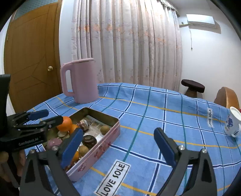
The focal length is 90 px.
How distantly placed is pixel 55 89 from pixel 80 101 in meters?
0.769

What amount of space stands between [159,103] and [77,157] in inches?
14.06

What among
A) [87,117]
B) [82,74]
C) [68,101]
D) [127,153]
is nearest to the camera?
[127,153]

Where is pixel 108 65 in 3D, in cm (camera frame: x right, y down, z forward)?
(-11.2, -45.7, 106.5)

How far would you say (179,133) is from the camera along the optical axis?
0.751 feet

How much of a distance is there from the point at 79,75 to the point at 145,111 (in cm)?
32.6

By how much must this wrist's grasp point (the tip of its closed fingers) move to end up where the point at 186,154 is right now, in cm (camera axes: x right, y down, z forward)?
(5.9, 0.8, -7.5)

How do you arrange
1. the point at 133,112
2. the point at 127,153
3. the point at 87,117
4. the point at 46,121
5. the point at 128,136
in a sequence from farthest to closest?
the point at 133,112
the point at 87,117
the point at 128,136
the point at 127,153
the point at 46,121

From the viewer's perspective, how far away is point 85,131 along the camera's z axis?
265 mm

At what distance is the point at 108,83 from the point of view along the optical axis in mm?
533

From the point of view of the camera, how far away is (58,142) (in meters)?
0.170

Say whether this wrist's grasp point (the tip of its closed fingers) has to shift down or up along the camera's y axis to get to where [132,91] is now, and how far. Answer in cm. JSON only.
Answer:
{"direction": "up", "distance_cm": 9.4}

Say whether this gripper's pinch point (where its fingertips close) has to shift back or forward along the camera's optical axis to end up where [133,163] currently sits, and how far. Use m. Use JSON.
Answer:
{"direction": "forward", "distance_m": 0.040}

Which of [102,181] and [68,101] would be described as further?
[68,101]

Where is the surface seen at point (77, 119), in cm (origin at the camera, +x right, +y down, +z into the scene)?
(-13.9, 5.7, 29.9)

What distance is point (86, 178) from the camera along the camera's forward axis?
0.446ft

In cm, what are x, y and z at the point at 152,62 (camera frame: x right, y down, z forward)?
(57.9, -68.1, 134.0)

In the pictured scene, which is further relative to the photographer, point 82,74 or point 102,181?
point 82,74

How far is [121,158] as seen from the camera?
18.3 centimetres

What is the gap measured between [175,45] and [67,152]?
2.439 metres

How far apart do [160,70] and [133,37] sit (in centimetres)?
85.1

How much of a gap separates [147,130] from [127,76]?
3.756 ft

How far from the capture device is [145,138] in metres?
0.234

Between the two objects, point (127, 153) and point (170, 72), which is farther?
point (170, 72)

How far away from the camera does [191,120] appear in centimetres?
26.9

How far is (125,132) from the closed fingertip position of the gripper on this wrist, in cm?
14.2

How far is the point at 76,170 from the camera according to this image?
0.125 m
